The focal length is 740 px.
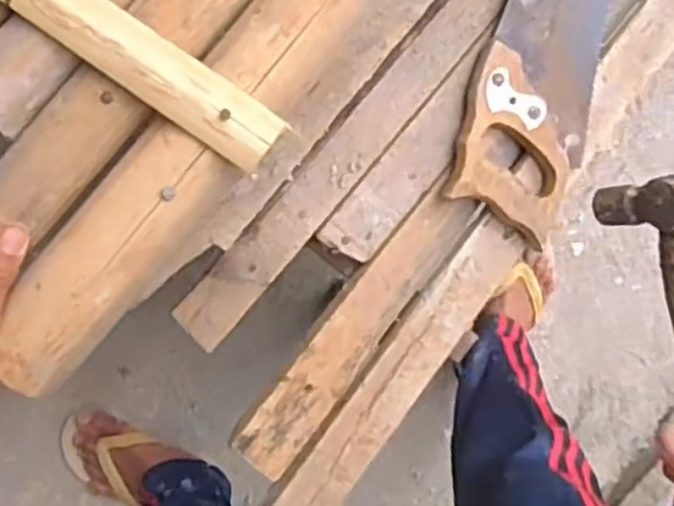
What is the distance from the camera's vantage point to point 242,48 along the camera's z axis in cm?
42.2

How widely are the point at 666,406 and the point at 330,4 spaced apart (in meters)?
1.12

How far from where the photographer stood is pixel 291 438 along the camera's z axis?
75.5 cm

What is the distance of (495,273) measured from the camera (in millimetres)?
774

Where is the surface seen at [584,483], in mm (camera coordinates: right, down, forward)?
(250, 230, 873)

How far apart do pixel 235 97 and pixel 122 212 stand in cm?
9.3

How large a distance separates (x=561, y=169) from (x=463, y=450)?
0.41m

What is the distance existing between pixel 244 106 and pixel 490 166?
0.38m

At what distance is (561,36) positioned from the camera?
75.5 cm

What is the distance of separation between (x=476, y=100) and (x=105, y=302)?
1.457ft

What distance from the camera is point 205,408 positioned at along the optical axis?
119.0cm

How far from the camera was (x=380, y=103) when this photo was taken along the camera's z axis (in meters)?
0.75

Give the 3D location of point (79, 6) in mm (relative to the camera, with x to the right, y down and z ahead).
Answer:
(-146, -139, 391)

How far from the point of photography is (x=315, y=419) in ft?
2.48

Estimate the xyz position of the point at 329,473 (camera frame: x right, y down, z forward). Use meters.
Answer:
(-0.013, 0.205, 0.766)

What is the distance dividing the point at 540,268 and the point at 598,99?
415 millimetres

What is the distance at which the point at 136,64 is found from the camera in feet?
1.30

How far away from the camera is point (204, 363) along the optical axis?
1.18 meters
